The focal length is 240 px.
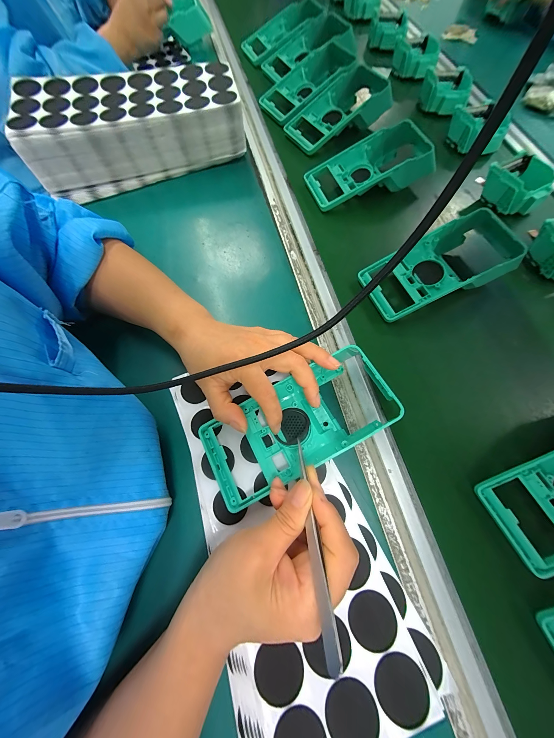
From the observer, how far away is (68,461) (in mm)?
176

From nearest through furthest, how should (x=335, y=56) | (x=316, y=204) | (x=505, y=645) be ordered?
(x=505, y=645) < (x=316, y=204) < (x=335, y=56)

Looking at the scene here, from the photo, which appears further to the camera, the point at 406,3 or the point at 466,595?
the point at 406,3

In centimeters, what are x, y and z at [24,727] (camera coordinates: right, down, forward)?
(-13.0, 18.5, 12.6)

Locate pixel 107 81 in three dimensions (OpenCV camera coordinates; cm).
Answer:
(-24.2, -41.0, 34.9)

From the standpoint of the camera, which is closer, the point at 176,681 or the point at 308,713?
the point at 176,681

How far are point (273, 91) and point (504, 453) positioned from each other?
69.5 centimetres

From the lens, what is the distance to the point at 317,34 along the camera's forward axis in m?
0.496

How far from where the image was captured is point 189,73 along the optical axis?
0.357 m

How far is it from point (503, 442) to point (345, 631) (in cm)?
23.5

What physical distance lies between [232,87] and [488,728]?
717 mm

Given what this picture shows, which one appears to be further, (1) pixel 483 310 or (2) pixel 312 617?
(1) pixel 483 310

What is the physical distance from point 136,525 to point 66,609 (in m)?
0.055

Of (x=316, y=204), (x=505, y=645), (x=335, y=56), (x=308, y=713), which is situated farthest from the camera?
(x=335, y=56)

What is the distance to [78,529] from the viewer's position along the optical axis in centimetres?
17.8

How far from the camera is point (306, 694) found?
0.557ft

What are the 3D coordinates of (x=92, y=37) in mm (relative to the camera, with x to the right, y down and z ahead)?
(-312, -561, 414)

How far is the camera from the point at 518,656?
201mm

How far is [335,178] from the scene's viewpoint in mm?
380

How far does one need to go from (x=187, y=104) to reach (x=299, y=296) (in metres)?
0.306

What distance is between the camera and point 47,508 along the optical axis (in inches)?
6.71

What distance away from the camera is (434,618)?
0.668 feet

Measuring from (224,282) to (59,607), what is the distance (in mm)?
325
